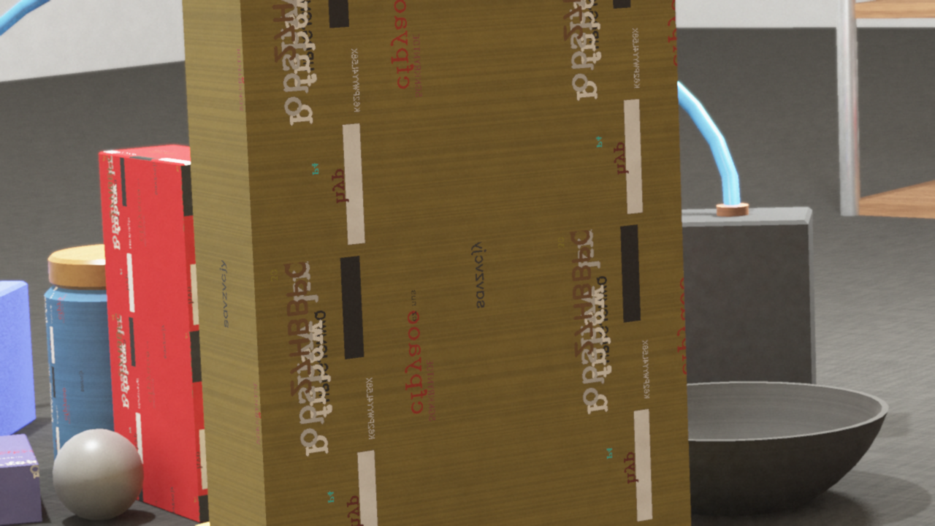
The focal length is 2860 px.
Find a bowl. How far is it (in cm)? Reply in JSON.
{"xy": [776, 460], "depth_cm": 127.0}
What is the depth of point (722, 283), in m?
1.463
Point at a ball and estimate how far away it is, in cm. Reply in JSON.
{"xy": [98, 474], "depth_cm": 132.9}
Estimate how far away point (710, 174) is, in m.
2.736
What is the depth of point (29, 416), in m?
1.596
